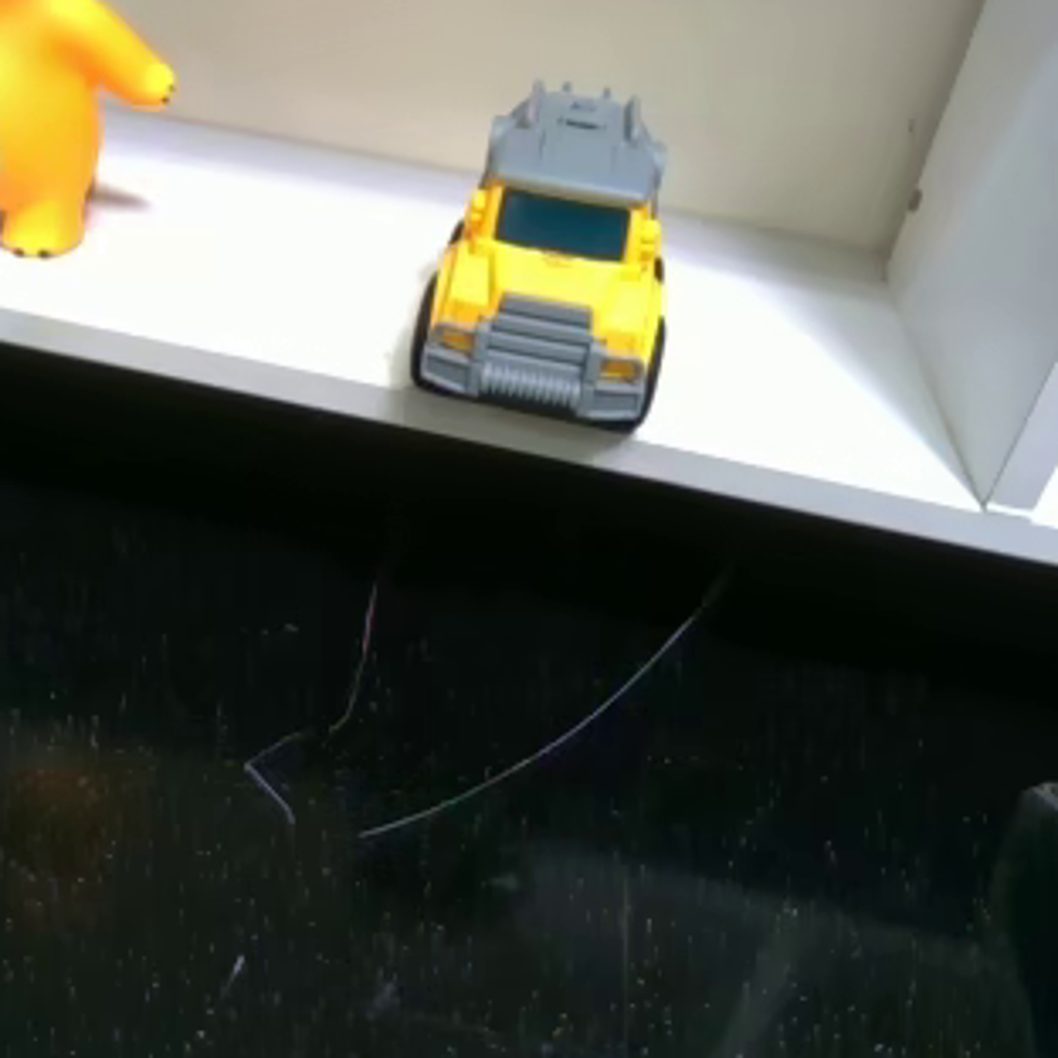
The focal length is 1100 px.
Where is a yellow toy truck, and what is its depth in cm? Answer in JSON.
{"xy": [540, 323], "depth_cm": 26.3}
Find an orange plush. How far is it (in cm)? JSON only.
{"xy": [5, 49], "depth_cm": 30.6}
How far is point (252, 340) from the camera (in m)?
0.316
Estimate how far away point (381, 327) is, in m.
0.332
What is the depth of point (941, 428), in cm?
32.4
